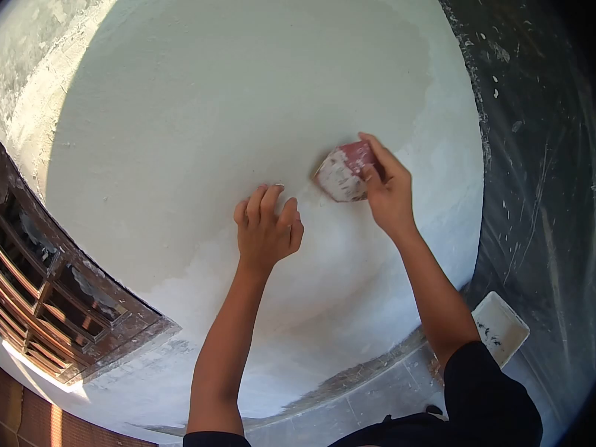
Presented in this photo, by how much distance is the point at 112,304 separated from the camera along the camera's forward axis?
0.377m

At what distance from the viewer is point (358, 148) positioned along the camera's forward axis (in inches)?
11.43

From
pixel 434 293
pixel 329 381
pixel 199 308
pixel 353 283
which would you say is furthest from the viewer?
pixel 329 381

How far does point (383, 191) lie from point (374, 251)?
24.4cm

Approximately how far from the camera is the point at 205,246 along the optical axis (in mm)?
351

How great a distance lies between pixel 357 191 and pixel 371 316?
46.1 centimetres

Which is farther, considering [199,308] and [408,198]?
[199,308]

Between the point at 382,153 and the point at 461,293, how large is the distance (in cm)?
102.0

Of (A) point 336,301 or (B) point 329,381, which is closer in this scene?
(A) point 336,301

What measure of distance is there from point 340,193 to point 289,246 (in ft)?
0.368

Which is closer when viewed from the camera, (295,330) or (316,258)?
(316,258)

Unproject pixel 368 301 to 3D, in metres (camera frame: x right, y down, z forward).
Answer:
(0.195, 0.209, 0.575)

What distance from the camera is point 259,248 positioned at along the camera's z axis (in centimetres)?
33.1

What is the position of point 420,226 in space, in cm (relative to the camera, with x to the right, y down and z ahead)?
(29.9, 0.6, 49.8)

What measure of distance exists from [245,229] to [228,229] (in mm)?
37

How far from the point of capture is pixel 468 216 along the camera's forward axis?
0.568 metres

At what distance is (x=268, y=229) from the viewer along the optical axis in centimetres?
32.2

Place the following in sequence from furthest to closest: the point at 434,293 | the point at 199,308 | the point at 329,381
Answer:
1. the point at 329,381
2. the point at 199,308
3. the point at 434,293

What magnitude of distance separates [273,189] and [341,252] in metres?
0.218

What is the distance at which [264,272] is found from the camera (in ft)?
1.139

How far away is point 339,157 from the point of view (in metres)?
0.303

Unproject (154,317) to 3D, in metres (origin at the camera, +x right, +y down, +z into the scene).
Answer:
(-0.333, 0.222, 0.427)

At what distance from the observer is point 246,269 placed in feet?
1.095
